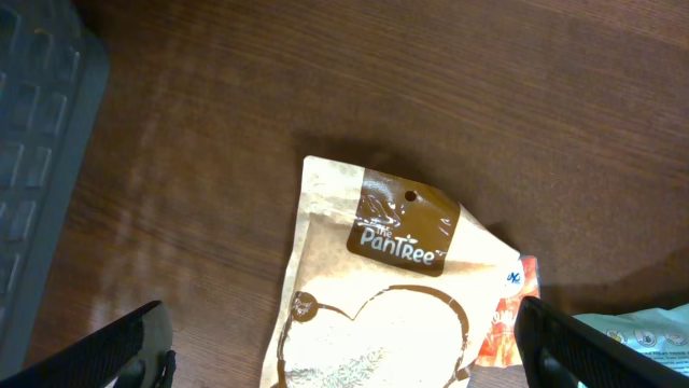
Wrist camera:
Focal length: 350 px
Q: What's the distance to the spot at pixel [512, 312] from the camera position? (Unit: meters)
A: 0.241 m
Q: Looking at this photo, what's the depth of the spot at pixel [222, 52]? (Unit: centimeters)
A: 27.9 cm
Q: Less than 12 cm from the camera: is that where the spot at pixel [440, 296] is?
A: No
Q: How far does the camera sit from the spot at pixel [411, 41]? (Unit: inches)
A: 10.9 in
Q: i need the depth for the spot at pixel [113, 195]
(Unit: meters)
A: 0.277 m
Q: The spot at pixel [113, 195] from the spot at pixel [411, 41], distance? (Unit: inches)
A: 10.5 in
